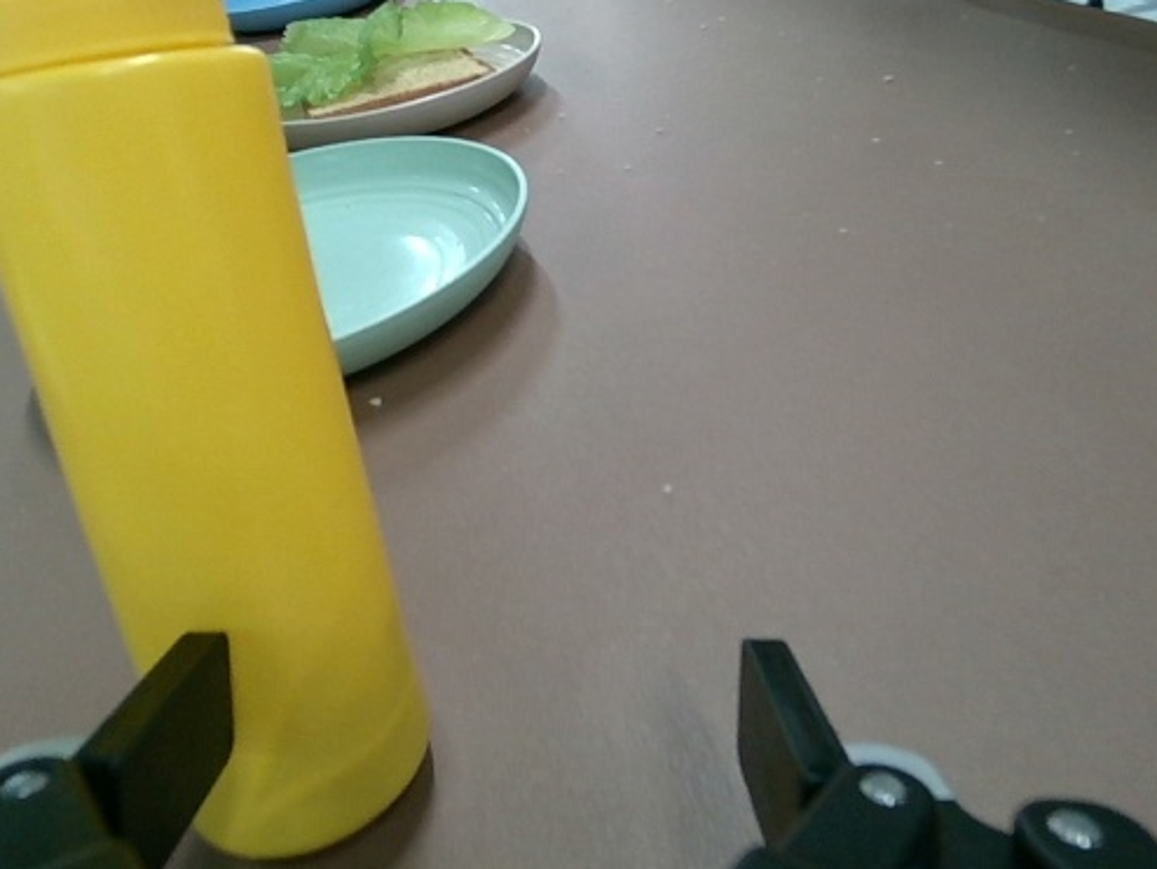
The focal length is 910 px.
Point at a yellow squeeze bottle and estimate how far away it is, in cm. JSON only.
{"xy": [113, 127], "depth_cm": 11.5}
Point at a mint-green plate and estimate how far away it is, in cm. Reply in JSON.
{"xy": [411, 219], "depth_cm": 40.5}
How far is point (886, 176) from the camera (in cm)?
37.3
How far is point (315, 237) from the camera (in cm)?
41.2
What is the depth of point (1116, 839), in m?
0.094
